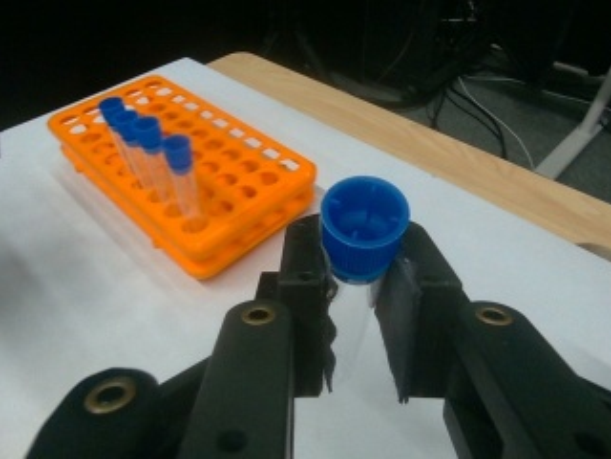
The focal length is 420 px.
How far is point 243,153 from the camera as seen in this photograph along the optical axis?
13.39 inches

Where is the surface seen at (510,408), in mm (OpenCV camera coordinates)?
(26, 22, 51)

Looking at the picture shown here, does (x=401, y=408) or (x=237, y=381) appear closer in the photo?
(x=237, y=381)

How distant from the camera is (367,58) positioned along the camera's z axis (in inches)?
59.14

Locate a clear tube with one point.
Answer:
(346, 326)

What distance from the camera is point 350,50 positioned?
4.945 feet

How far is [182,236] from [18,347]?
13.3 centimetres

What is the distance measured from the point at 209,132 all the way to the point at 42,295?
18.2 cm

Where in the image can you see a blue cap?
[365, 224]

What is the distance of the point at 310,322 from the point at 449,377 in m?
0.028

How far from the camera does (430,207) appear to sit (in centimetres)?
35.9

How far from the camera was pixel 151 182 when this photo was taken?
0.301 metres

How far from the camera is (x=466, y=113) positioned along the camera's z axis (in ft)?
5.320

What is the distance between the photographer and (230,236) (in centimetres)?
28.6

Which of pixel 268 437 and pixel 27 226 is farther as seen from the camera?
pixel 27 226

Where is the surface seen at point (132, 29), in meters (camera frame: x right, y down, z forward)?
(-0.460, -0.531, 1.101)

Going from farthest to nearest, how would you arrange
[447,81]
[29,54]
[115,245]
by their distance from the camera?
[447,81] > [29,54] > [115,245]

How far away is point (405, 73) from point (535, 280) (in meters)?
1.365

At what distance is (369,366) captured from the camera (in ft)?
0.855
